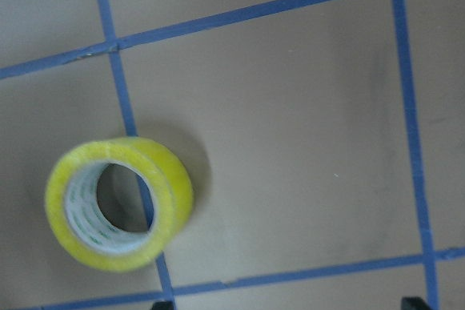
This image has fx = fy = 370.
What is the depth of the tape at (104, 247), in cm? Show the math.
Actual size ≈ 11.9 cm
Edge pixels: (47, 215), (192, 194)
Apparent size = √((192 - 47)² + (215 - 194)²) = 147 px
Depth = focal length × actual size / apparent size = 370 × 11.9 / 147 = 30.0 cm
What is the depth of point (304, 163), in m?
0.324
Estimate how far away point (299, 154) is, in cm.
32.4
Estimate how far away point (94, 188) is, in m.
0.347
